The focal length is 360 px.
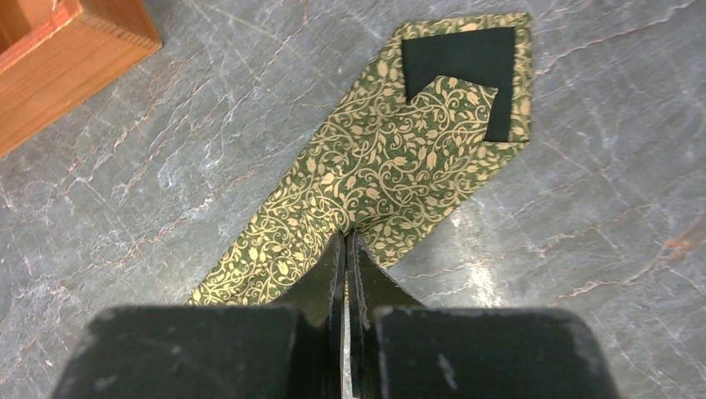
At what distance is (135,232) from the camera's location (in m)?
0.214

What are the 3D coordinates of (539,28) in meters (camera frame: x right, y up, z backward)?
(0.085, 0.078, -0.161)

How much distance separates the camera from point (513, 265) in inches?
6.91

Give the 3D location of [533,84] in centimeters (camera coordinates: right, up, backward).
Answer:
(8.4, 5.4, -16.5)

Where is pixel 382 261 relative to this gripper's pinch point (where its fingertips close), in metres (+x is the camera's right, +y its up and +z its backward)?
(0.018, -0.014, -0.035)

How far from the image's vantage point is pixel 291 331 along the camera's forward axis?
1.34 inches

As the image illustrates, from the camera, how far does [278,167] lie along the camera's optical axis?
0.192m

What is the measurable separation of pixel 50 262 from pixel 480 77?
277 mm

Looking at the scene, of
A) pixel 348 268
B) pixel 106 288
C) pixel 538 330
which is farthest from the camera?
pixel 106 288

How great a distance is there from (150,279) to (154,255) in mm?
16

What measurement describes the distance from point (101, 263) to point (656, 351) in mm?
305

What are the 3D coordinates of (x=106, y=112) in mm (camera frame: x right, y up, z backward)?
(-143, 51, -208)

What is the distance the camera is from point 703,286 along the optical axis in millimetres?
161

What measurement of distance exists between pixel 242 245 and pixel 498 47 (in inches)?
6.32

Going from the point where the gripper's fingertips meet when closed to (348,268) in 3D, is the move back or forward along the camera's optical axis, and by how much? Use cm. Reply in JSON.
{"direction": "back", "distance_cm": 4.1}

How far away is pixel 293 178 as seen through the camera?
0.608ft

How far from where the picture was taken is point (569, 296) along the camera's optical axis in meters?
0.172

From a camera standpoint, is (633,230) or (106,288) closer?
(633,230)

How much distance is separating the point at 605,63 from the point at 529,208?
0.071 meters

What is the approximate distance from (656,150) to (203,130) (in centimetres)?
22.1

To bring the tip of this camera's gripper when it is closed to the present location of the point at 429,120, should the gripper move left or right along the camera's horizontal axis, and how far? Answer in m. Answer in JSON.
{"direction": "right", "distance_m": 0.038}

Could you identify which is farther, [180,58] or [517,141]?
[180,58]

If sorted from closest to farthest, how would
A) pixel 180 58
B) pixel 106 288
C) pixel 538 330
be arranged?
1. pixel 538 330
2. pixel 180 58
3. pixel 106 288

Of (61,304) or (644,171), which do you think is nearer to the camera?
(644,171)

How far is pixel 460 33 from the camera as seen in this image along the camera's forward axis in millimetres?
165

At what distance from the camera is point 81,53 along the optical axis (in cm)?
17.1

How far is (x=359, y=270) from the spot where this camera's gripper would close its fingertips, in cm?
4.9
